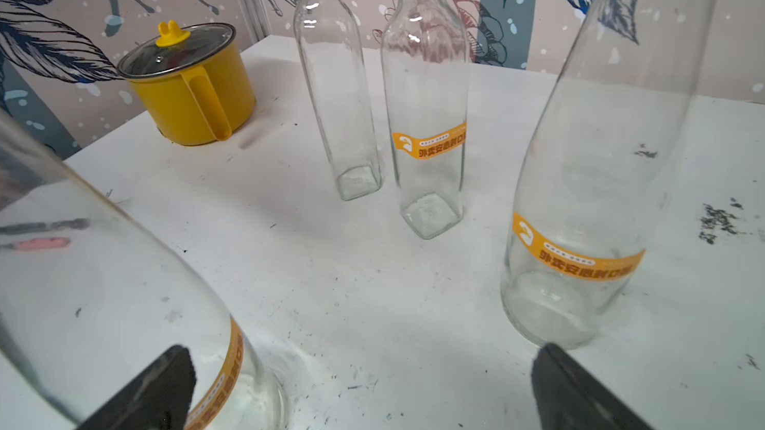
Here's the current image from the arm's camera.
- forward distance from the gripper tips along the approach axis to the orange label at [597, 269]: 8.7cm
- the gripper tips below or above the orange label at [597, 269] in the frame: below
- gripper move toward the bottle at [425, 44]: right 4.0cm / up 5.0cm / forward 18.3cm
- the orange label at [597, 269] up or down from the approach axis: down
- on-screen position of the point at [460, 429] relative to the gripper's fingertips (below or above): below
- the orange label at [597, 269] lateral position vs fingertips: right 12.9cm
